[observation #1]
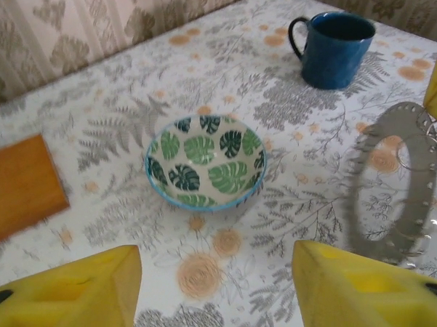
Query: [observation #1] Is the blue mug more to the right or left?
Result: right
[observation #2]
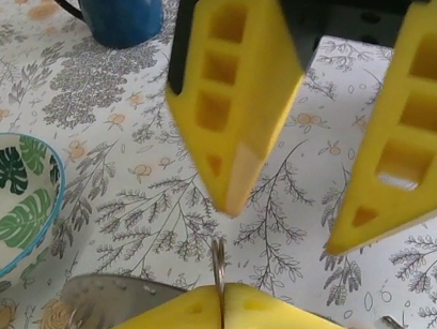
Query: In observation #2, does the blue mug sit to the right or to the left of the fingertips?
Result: left
